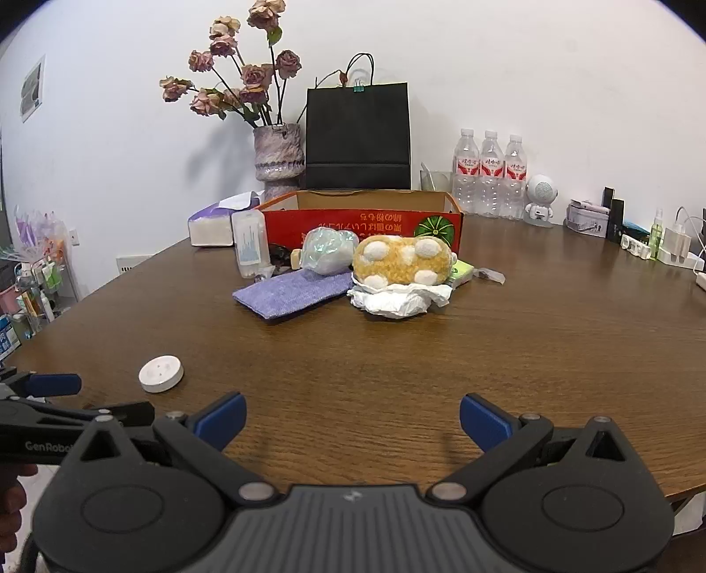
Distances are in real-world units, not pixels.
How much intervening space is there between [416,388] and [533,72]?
883 mm

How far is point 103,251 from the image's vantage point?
1.199 metres

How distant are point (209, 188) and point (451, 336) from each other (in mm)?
977

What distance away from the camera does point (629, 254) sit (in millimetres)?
562

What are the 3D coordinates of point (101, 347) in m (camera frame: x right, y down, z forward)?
(-0.285, 0.033, 0.289)

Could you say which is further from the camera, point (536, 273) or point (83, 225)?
point (83, 225)

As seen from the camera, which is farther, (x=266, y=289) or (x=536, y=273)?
(x=536, y=273)

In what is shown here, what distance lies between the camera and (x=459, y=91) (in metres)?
0.664

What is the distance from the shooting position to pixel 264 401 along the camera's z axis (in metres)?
0.227

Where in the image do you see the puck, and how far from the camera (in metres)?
(161, 373), 0.238 metres

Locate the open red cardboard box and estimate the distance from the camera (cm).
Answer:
[362, 220], 46.2 cm

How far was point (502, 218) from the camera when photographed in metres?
0.763

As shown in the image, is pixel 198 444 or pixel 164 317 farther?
pixel 164 317

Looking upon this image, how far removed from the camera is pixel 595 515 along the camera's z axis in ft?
0.128

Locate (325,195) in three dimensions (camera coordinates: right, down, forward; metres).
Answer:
(-0.061, -0.264, 0.674)

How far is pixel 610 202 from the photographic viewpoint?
66.6 cm

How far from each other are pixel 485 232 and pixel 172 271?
0.599 m

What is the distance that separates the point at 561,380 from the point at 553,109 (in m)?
0.799

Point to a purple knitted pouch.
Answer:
[291, 292]

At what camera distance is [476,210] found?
78.5 centimetres
